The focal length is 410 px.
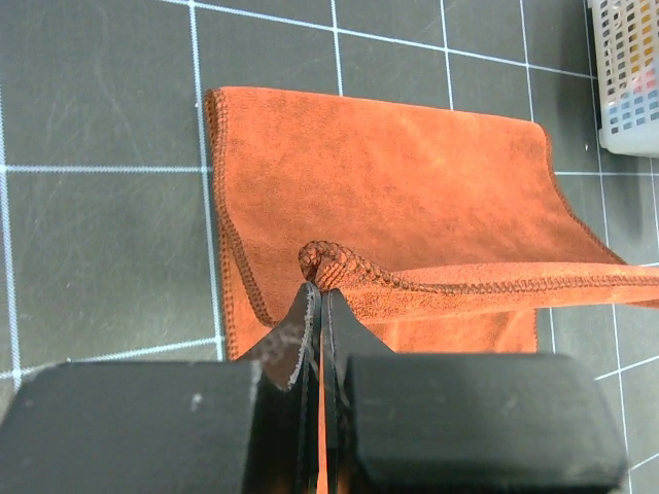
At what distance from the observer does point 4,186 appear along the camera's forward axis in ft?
0.69

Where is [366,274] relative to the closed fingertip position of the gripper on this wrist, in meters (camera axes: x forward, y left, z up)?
(0.010, -0.017, 0.008)

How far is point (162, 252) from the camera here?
244mm

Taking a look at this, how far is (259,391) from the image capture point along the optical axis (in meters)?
0.04

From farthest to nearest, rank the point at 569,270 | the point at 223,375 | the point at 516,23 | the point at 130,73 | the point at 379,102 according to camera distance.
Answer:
the point at 516,23
the point at 379,102
the point at 130,73
the point at 569,270
the point at 223,375

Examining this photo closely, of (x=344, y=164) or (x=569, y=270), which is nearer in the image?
(x=569, y=270)

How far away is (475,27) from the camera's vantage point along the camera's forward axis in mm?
370

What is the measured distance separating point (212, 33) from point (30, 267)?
0.592 ft

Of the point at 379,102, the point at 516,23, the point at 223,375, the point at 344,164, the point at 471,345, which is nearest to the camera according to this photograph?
the point at 223,375

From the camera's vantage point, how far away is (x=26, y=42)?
8.64 inches

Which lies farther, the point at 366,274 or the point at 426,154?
the point at 426,154

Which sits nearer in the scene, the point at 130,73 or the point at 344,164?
the point at 130,73

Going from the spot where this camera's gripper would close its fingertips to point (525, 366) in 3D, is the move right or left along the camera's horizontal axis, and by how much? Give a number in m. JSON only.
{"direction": "right", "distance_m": 0.020}

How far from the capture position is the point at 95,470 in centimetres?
2.9

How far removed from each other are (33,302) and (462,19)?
396mm

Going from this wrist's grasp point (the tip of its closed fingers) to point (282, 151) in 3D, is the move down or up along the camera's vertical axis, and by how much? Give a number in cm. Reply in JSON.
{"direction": "up", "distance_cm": 8.3}

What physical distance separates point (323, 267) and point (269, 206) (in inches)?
4.66

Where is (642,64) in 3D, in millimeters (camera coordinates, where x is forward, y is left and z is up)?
(387, -301, 179)

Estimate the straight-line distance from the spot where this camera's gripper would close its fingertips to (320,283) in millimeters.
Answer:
7

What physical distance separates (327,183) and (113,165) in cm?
13.3

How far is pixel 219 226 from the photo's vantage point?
259 millimetres

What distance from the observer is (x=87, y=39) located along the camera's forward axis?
232 millimetres

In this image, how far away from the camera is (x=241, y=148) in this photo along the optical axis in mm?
257

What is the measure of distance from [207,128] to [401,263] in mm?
158

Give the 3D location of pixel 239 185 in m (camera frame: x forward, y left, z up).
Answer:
(0.255, 0.057, 0.040)

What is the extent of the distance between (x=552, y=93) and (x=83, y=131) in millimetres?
423

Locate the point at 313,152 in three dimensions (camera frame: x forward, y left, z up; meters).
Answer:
(0.277, 0.012, 0.066)
